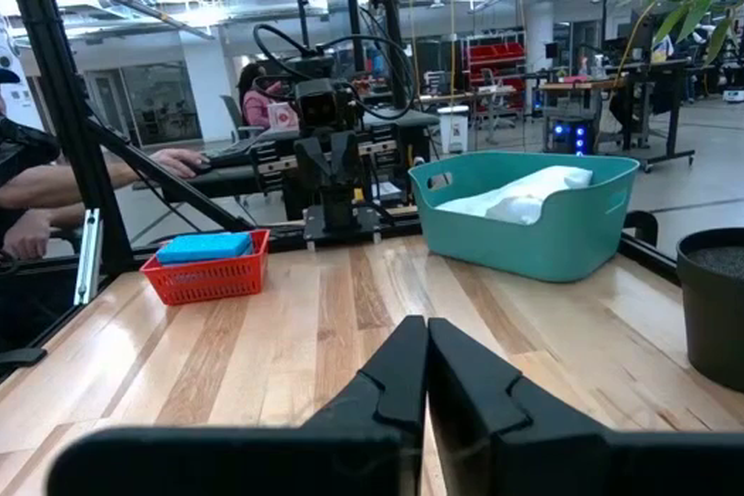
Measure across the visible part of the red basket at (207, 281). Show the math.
Actual size ~ 14.7 cm
Edge pixels: (154, 287), (266, 259)
Size in pixels = sqrt((266 - 154)**2 + (287 - 259)**2) = 115 px
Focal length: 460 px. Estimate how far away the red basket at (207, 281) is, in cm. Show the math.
Depth = focal length * actual size / size in pixels = 460 * 14.7 / 115 = 58.8 cm
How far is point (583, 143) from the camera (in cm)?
485.6
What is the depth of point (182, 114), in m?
4.68
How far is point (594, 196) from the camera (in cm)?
49.6
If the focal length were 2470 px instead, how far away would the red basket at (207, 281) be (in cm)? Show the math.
Depth = focal length * actual size / size in pixels = 2470 * 14.7 / 115 = 315.7 cm
